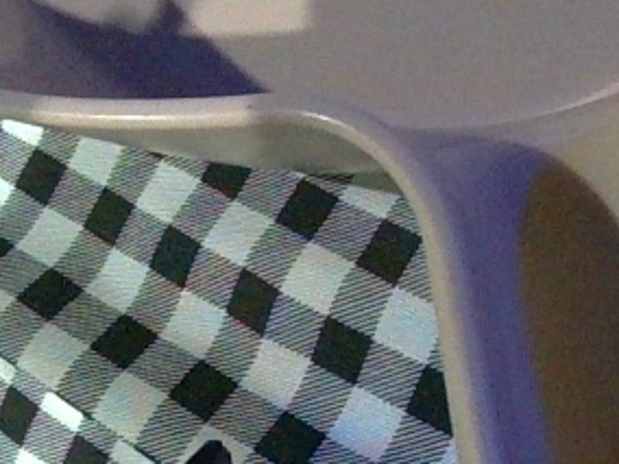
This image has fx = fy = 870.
Operator: How far does the camera sit from the spot at pixel (55, 430), in inches?
Robot: about 7.3 inches
Operator: Estimate the distance that separates the spot at pixel (301, 55) and the spot at pixel (375, 201). I need it in inches.
Robot: about 1.2 inches
Operator: Give me the depth of the spot at pixel (517, 22). I need it in inches.
Robot: about 5.7 inches
Operator: Checking: how far is the spot at pixel (559, 175) from my camera right now, in inches?
Robot: about 3.6 inches
Operator: How much greater is the camera distance to the spot at pixel (22, 251) than to the spot at pixel (375, 201), in inches?
Robot: about 1.1 inches
